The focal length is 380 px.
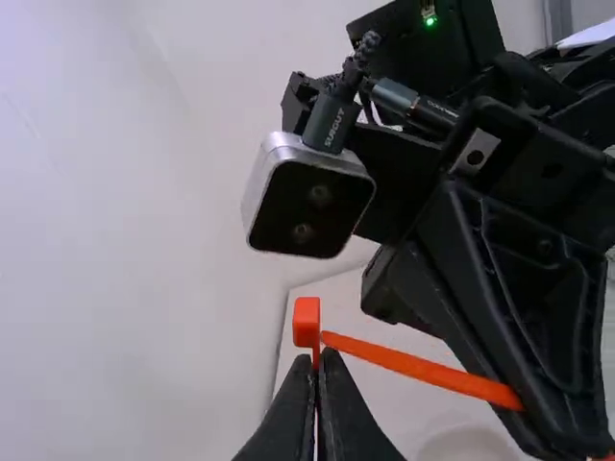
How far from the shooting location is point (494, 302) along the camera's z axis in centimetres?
10.2

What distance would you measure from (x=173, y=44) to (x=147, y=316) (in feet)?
2.000

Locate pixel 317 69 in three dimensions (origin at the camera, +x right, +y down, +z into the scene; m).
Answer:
(0.004, -0.366, 0.831)

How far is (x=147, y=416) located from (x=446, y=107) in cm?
48.8

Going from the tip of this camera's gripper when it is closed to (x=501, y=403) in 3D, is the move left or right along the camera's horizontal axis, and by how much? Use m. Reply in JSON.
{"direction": "right", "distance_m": 0.044}

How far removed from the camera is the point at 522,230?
0.425 ft

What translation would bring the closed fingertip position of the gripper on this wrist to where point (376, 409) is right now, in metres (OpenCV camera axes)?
(0.103, 0.268, 0.547)

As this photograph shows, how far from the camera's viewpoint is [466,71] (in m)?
0.196

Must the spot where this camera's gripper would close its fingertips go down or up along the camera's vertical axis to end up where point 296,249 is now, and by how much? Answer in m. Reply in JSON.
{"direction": "up", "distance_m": 0.029}

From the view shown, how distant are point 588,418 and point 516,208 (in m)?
0.071

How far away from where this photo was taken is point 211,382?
61.0 centimetres

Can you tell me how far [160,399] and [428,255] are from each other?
0.482 metres

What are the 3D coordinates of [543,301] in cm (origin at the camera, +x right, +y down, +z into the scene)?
(7.9, 2.3, 12.9)

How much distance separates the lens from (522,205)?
13.7 cm

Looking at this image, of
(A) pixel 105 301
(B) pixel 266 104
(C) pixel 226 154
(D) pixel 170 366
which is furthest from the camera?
(C) pixel 226 154

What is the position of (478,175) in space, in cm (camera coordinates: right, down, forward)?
(6.1, -2.2, 14.1)

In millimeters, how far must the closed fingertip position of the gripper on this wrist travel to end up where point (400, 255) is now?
61

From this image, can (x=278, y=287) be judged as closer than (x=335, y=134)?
No

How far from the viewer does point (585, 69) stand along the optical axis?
205 mm

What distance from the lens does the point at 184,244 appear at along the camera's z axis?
0.671 m

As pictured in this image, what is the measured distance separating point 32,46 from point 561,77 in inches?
23.90

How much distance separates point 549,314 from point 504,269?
1.9 cm

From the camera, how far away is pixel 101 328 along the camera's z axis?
1.443ft

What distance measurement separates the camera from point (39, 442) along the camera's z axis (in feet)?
1.109

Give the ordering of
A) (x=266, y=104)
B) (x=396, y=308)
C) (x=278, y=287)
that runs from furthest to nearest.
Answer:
(x=278, y=287) > (x=266, y=104) > (x=396, y=308)

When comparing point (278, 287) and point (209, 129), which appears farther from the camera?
point (278, 287)

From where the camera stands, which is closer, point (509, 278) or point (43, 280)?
point (509, 278)
